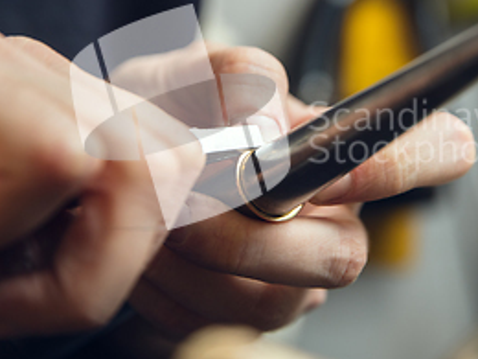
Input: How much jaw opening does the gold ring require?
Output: 2.0 cm
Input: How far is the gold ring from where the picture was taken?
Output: 18.7 cm
